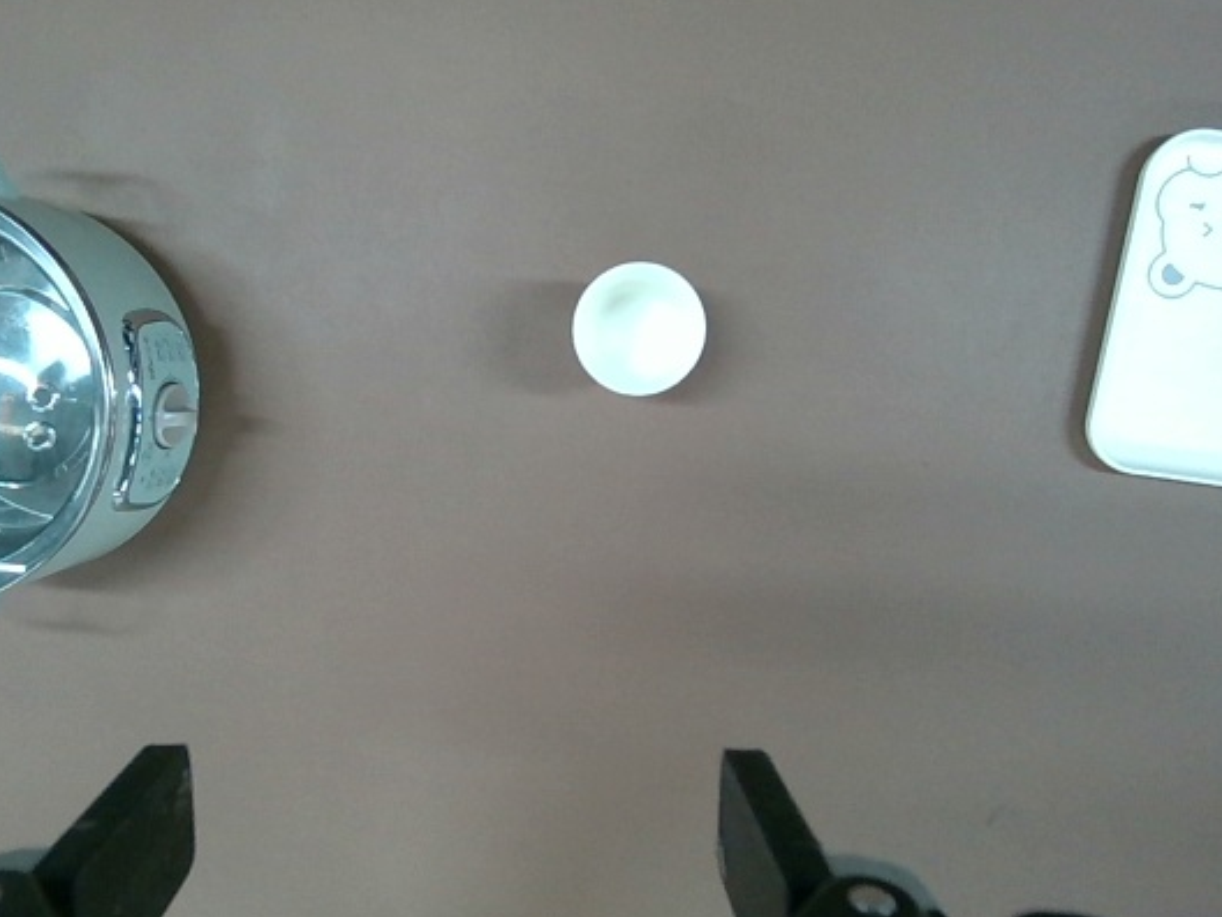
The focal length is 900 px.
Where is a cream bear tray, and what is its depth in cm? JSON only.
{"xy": [1165, 415], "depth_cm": 58.8}
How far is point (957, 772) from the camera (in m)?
0.630
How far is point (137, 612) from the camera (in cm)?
64.7
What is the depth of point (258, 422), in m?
0.626
